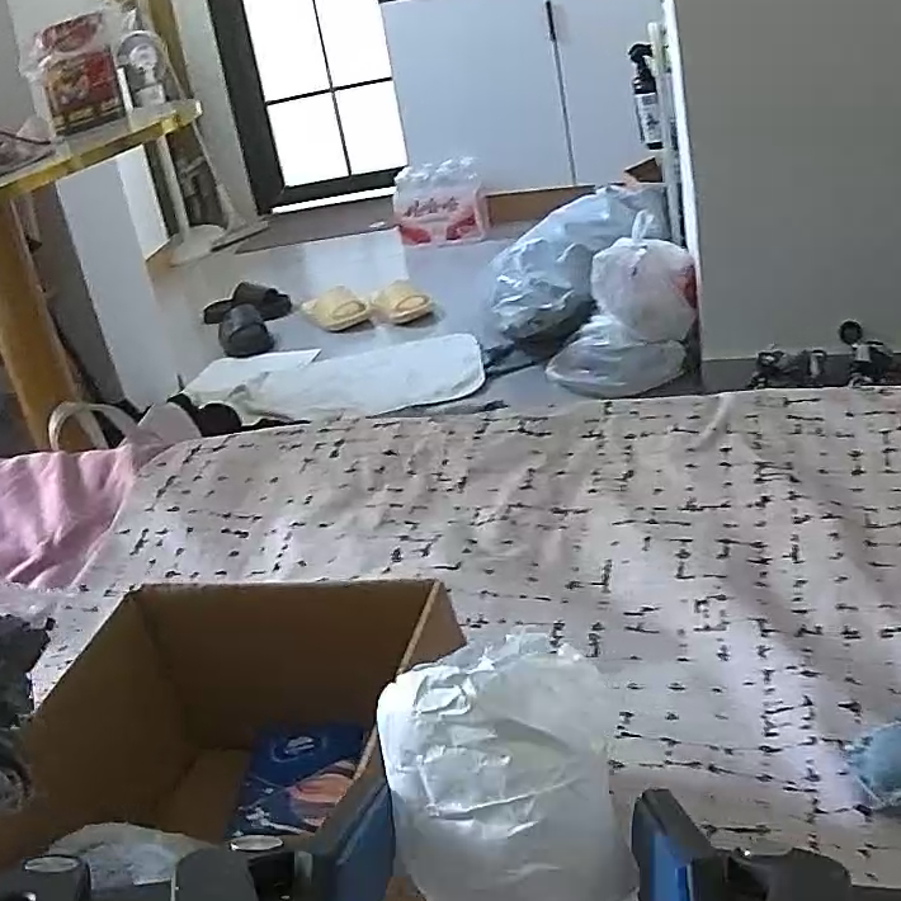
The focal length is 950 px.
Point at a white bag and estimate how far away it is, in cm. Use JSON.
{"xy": [498, 739], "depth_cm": 12.8}
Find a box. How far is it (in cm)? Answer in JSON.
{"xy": [145, 734], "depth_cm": 40.6}
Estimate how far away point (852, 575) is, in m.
0.487
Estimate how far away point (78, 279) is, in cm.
161.5
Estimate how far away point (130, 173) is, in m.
2.643
